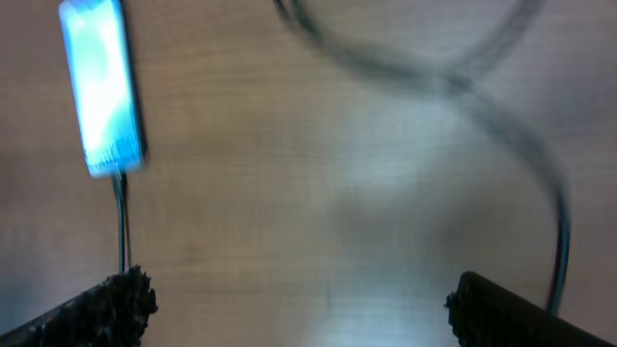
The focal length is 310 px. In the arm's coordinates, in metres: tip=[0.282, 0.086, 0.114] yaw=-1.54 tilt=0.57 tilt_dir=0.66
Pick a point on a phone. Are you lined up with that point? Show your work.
Phone: at (91, 17)
Spot straight below the gripper: (371, 227)
Error right in the image ≈ -0.274 m
Error up in the image ≈ 0.191 m
Image right, in the arm's axes = (cos(yaw), sin(yaw)) = (cos(-1.54), sin(-1.54)) = (0.031, -1.000)
Image up, in the arm's axes = (-sin(yaw), cos(yaw)) = (1.000, 0.031)
Move = error right * image right + error up * image up = -0.274 * (0.031, -1.000) + 0.191 * (1.000, 0.031) = (0.183, 0.280) m
Goal = tip + move = (0.282, 0.086) + (0.183, 0.280) = (0.465, 0.366) m
Length of the move = sqrt(0.183^2 + 0.280^2) = 0.334 m
Lined up (within 0.02 m)? 0.334 >= 0.02, so no
